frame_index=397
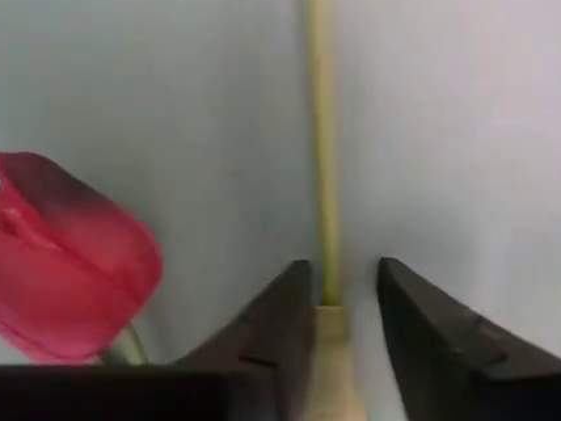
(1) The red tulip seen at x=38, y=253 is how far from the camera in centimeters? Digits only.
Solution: 7.9
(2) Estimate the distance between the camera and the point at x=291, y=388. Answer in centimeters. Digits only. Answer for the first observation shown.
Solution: 7.0
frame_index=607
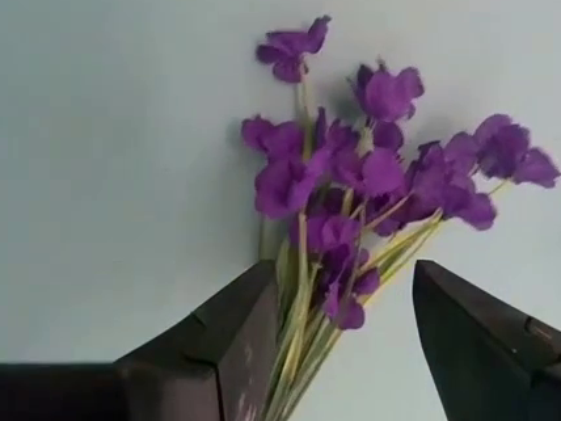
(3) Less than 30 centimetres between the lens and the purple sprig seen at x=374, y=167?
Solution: Yep.
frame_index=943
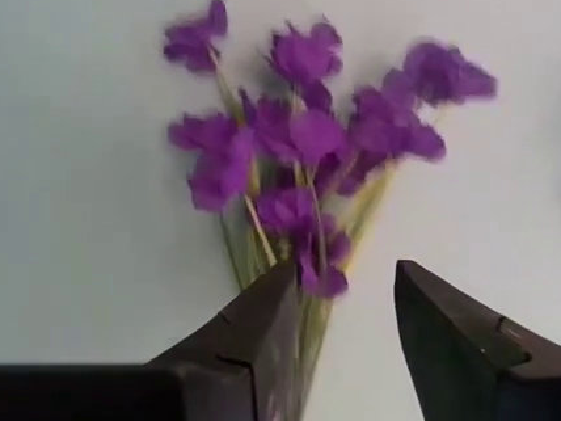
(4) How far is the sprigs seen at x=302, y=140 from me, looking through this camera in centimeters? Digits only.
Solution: 15.4
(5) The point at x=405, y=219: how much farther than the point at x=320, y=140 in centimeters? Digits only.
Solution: 5.9
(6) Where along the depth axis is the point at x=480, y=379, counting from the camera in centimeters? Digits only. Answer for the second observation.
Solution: 7.0
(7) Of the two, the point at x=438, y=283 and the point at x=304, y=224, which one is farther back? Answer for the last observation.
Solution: point at x=304, y=224
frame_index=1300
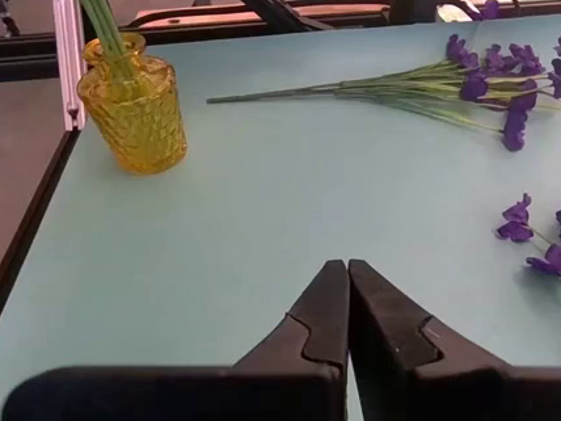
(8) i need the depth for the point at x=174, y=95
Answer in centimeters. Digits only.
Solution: 34.3
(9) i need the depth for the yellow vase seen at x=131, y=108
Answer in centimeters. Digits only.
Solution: 32.3
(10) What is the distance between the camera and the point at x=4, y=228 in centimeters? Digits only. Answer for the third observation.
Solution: 18.7
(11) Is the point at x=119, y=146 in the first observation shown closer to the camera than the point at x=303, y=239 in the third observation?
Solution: Yep.
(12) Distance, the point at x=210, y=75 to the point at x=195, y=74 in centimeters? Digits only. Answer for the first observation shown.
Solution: 0.3
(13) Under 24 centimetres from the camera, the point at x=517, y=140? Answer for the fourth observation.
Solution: Nope.
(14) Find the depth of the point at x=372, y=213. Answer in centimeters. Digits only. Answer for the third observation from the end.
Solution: 18.5
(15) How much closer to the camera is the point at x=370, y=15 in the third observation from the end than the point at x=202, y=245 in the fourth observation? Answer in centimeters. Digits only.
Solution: 10.9
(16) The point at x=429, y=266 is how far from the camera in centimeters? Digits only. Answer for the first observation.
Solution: 9.8
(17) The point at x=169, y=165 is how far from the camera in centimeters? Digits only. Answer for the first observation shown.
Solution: 10.3
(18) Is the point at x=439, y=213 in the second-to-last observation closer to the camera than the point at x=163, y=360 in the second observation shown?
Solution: Nope.
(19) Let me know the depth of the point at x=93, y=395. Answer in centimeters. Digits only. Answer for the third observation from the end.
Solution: 3.5
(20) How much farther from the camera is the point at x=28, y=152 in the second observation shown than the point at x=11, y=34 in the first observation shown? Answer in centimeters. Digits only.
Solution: 8.4
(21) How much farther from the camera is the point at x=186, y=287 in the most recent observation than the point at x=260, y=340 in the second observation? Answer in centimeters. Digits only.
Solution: 19.7
